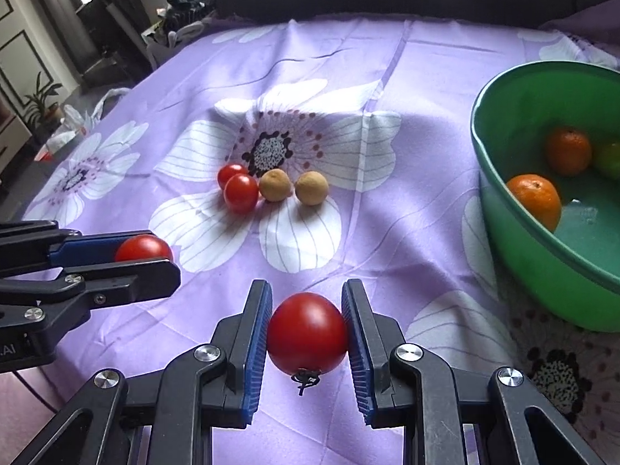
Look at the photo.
Q: Which is it in the photo: is the fruit near <536, 193> to the left or to the right of the tomato near <242, 190>? Format: JSON
A: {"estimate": "right"}
Q: Would carrying the tomato near <242, 190> to the fruit near <536, 193> move it farther from the camera or closer to the camera? Format: JSON
A: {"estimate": "closer"}
Q: Would a finger opening of 1 centimeter be too small for the tomato near <242, 190>? Format: JSON
A: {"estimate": true}
